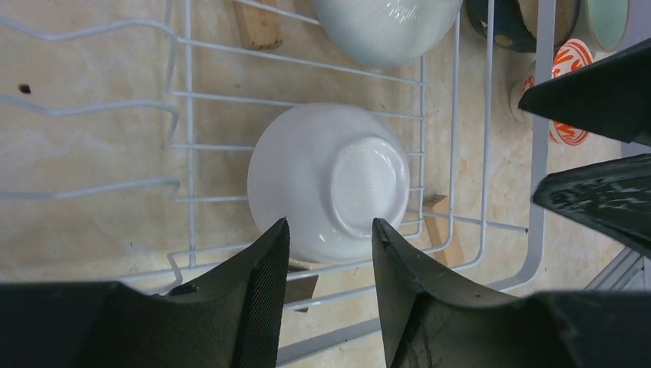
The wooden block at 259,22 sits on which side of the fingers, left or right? Left
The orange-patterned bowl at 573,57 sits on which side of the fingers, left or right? Right
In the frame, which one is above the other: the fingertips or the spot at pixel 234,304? The fingertips
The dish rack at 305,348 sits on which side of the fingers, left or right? Left
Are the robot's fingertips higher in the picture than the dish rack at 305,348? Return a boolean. True
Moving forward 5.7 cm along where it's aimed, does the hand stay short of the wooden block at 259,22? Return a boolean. True
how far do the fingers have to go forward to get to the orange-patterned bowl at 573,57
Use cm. 27.2 cm
